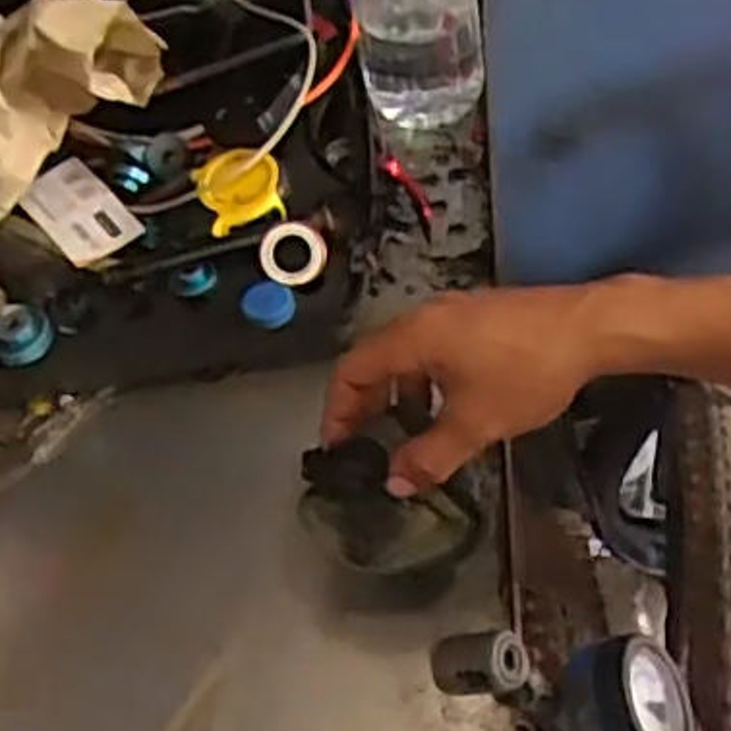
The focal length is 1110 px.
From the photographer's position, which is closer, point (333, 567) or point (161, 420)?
point (333, 567)

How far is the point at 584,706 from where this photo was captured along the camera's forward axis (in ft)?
1.70

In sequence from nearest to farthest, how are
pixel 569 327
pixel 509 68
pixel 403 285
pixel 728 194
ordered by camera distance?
1. pixel 569 327
2. pixel 403 285
3. pixel 509 68
4. pixel 728 194

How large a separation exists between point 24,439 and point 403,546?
0.27m

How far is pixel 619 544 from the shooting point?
1388mm

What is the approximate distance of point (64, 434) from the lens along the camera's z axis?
0.69 meters

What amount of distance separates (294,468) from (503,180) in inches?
21.96

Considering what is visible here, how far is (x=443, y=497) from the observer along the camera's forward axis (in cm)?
56.0

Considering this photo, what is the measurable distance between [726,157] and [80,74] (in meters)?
0.72

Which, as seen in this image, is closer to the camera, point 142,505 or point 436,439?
point 436,439

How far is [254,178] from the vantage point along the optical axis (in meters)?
0.70

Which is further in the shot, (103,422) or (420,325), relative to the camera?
(103,422)

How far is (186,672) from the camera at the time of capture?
24.47 inches

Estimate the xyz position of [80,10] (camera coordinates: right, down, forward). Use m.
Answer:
(-0.169, -0.210, 0.648)

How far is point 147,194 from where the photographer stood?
0.72m

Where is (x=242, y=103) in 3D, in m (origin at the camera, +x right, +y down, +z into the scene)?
(-0.085, -0.181, 0.761)

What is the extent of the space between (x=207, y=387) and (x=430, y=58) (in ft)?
1.00

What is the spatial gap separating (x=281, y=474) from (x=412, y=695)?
149 mm

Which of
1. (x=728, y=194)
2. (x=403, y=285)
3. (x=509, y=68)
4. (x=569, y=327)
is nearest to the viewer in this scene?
(x=569, y=327)

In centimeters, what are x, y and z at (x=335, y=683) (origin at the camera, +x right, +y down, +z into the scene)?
(-1.5, 16.3, 59.5)

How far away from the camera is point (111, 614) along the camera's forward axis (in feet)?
2.11

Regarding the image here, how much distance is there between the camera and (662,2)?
1.01 m

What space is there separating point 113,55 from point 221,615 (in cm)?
38.1
